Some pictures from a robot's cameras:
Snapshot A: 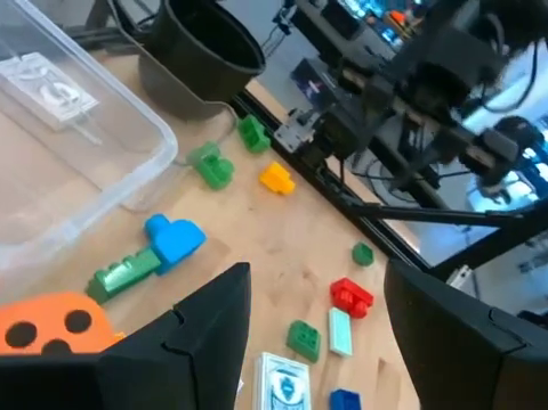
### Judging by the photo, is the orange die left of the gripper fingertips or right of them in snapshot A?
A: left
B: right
A

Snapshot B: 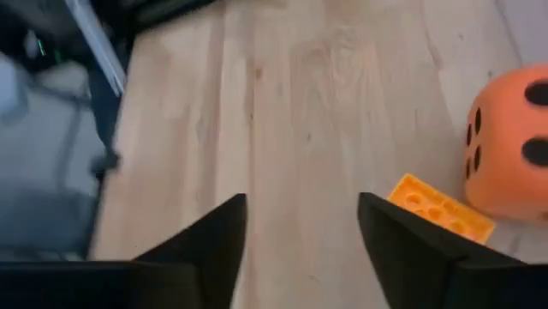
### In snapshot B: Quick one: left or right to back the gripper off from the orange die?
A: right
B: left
B

